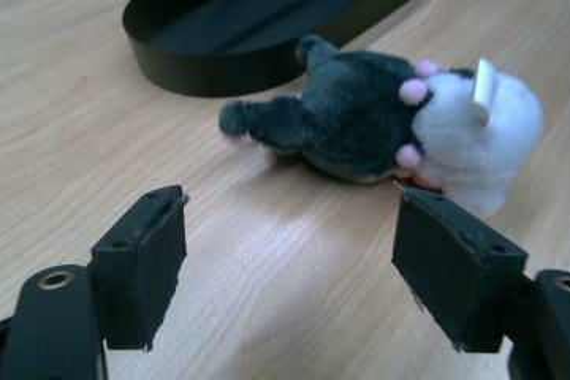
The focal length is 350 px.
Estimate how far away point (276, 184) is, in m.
0.177
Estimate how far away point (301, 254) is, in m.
0.151
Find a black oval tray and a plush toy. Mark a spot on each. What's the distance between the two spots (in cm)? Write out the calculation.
Black oval tray: pixel (214, 45), depth ≈ 26.4 cm
Plush toy: pixel (387, 117), depth ≈ 14.2 cm
Gap across the image ≈ 12.0 cm
Depth gap = 26.4 − 14.2 = 12.2 cm
Straight-line distance = √(gap across the image² + depth gap²) = √(12.0² + 12.2²) = 17.1 cm
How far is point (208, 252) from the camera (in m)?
0.155
